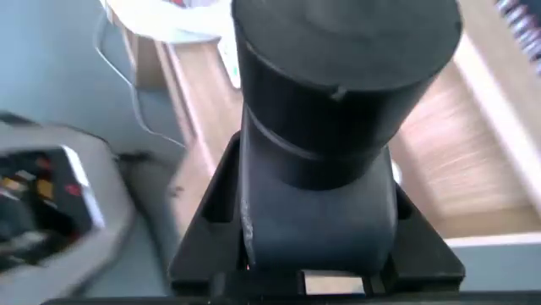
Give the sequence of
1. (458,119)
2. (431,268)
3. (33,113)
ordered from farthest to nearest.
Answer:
(33,113) > (458,119) > (431,268)

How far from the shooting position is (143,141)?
1.023m

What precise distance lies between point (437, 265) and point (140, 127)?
43.47 inches

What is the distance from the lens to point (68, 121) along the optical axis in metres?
0.934

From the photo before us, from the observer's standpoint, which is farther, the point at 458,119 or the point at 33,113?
the point at 33,113

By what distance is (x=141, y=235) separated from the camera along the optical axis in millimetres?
930

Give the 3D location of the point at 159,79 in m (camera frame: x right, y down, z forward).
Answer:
(-0.451, -0.295, 1.128)

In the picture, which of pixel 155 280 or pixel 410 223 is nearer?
pixel 410 223

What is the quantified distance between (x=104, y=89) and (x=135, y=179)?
0.357 m

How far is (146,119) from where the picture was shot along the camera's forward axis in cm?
105.4

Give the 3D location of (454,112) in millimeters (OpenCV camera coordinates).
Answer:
(279, -59, 416)

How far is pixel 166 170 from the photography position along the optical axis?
102.8cm

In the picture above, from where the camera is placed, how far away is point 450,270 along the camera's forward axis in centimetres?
7.1

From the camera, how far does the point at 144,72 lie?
3.642 feet

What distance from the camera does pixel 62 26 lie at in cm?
101.6

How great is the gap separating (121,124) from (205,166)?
740mm

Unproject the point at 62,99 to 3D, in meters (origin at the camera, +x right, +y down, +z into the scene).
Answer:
(-0.710, -0.177, 0.939)

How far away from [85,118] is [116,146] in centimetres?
14.1

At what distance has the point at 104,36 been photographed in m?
1.081

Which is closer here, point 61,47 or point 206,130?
point 206,130

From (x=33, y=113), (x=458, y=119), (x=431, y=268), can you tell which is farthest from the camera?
(x=33, y=113)

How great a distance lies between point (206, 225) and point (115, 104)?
110.4cm
